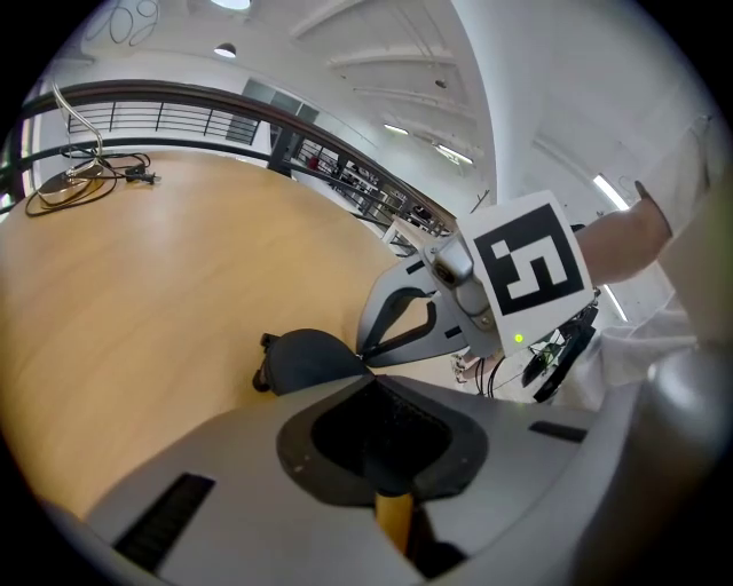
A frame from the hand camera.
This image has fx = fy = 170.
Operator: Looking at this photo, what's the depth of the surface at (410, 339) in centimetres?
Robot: It's roughly 15.2 cm from the lens.
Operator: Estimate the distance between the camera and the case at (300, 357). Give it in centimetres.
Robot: Depth: 12.1 cm.
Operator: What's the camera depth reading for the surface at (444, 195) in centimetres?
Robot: Roughly 479.0 cm.
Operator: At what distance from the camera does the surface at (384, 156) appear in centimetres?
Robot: Roughly 524.3 cm from the viewpoint.
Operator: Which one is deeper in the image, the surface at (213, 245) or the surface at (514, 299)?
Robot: The surface at (213, 245) sits farther back.
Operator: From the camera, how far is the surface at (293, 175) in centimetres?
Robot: 434.4 cm.
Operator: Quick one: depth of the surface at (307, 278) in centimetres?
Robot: It's roughly 24.7 cm from the lens.
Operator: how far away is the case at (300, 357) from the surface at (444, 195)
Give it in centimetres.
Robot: Just about 612.6 cm.
